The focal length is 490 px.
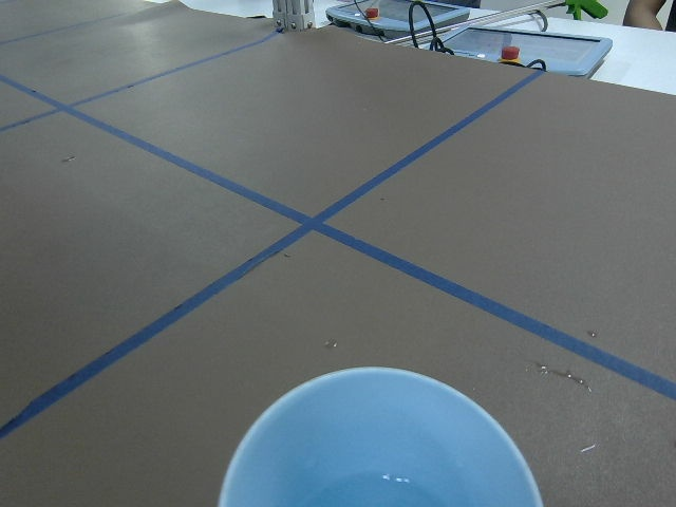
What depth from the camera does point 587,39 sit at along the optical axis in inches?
35.40

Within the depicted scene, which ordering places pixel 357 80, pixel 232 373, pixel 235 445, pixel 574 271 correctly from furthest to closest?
pixel 357 80
pixel 574 271
pixel 232 373
pixel 235 445

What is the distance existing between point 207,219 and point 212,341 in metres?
0.12

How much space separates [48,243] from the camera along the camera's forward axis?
35.3 centimetres

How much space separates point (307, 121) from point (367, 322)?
0.29m

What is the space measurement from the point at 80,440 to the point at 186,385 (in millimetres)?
52

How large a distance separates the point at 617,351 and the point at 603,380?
0.02 meters

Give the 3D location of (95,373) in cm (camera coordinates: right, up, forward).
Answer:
(-12.8, -6.4, 25.7)

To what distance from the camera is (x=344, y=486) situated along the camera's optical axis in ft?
0.56

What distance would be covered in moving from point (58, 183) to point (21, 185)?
3.3 centimetres

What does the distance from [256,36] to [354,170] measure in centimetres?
47.0

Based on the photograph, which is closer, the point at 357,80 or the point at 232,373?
the point at 232,373

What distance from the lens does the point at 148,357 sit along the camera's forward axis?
0.864 ft

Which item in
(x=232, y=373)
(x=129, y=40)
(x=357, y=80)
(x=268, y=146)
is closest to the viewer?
(x=232, y=373)

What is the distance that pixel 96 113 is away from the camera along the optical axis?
0.55m

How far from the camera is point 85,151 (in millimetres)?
472

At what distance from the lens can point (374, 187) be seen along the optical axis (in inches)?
15.40

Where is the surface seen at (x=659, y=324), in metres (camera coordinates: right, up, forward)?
(0.174, -0.040, 0.262)

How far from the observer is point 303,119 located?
0.50m

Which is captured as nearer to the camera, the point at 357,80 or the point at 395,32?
the point at 357,80

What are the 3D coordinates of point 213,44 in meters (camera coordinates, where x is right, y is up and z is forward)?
(-0.190, 0.317, 0.746)

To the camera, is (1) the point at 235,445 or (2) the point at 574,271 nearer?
(1) the point at 235,445

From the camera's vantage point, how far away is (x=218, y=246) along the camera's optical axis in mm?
340
